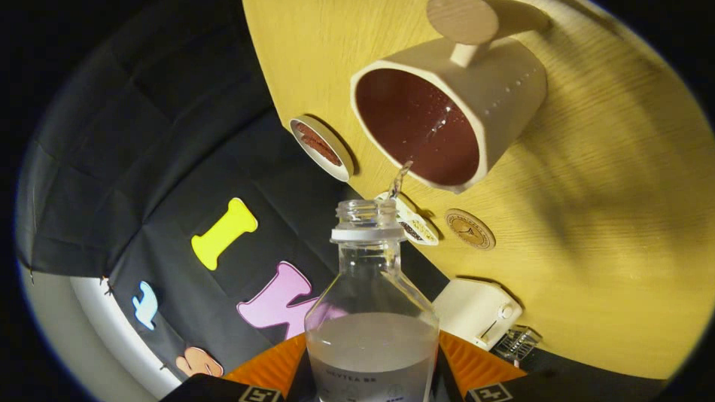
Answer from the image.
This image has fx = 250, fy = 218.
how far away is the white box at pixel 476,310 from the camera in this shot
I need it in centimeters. About 38 cm.
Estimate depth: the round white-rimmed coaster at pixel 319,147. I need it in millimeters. Roughly 624 mm from the viewpoint.
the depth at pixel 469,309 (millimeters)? Looks like 393 mm.
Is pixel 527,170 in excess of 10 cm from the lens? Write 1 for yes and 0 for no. 1
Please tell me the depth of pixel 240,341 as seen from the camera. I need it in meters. It's 0.69 m away.
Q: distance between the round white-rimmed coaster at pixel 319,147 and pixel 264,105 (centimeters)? It's about 55 cm.
